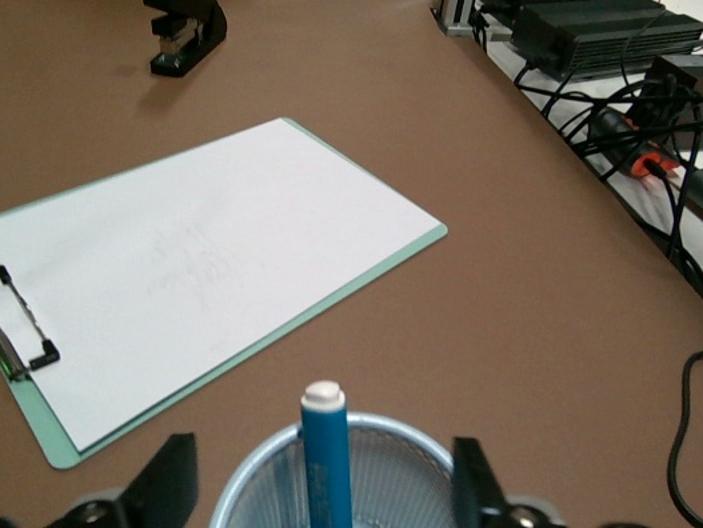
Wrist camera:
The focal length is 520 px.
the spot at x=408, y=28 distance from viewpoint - 74.4 cm.
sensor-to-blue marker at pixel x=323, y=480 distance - 16.7 cm.
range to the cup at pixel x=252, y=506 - 18.0 cm.
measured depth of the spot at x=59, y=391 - 28.7 cm.
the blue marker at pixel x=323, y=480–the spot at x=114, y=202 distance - 32.4 cm.
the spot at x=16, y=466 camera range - 26.0 cm.
